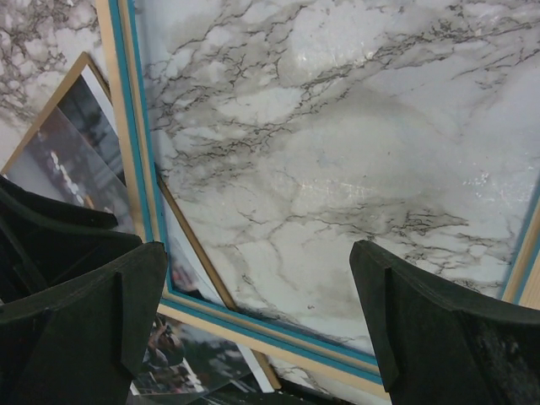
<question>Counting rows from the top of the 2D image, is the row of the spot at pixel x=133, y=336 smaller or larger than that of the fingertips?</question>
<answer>larger</answer>
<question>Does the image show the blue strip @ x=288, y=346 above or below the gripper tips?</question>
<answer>below</answer>
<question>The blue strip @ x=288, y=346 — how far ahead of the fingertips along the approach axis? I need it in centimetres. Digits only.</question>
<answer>2.1</answer>
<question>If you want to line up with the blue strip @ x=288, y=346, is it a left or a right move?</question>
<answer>right</answer>
